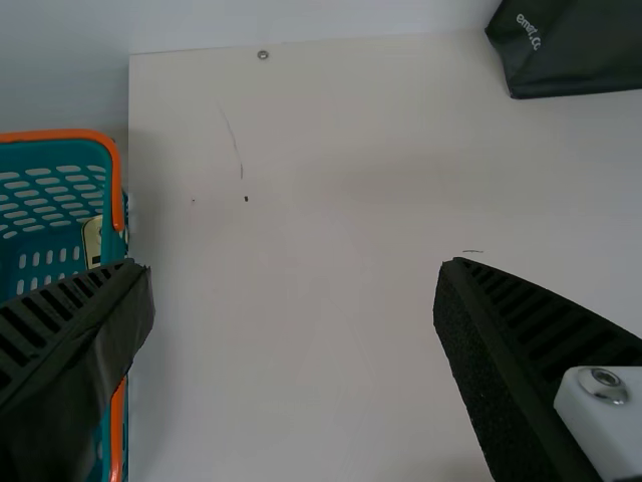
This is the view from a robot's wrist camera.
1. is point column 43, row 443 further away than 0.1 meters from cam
no
